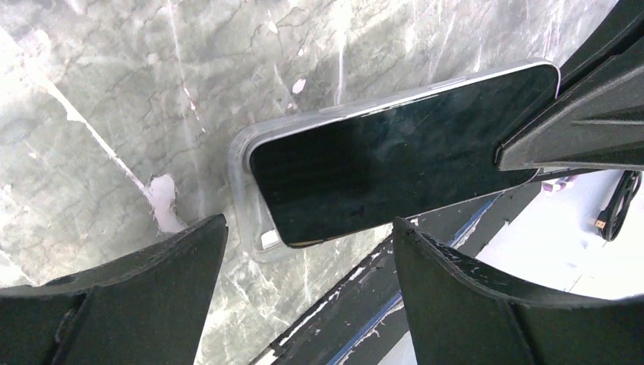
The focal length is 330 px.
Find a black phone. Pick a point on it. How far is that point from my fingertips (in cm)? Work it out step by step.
Where the fingertips would meet: pixel (307, 223), depth: about 14.9 cm
Black phone: pixel (392, 163), depth: about 16.0 cm
Ahead = object depth - fingertip depth = 16.0 - 14.9 = 1.1 cm
Right of the fingertips: about 4.1 cm
Down from the fingertips: about -2.8 cm
Straight-line distance = sqrt(ahead^2 + right^2 + down^2) = sqrt(1.1^2 + 4.1^2 + (-2.8)^2) = 5.1 cm
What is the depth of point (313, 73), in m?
0.163
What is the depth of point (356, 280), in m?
0.241
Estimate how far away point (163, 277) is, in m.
0.092
